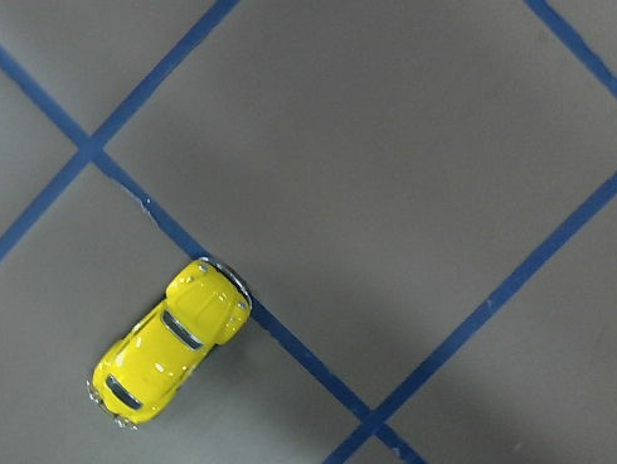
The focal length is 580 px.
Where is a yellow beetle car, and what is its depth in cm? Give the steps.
Location: (137, 377)
Edge pixels: (104, 410), (235, 274)
Span in the image = √((235 − 104)² + (410 − 274)²) = 189 px
Real span ≈ 10.5 cm
Distance from the camera = focal length × real span ÷ span in the image = 580 × 10.5 ÷ 189 = 32.2 cm
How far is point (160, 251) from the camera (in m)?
0.32
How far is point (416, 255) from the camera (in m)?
0.32
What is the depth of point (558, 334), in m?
0.32
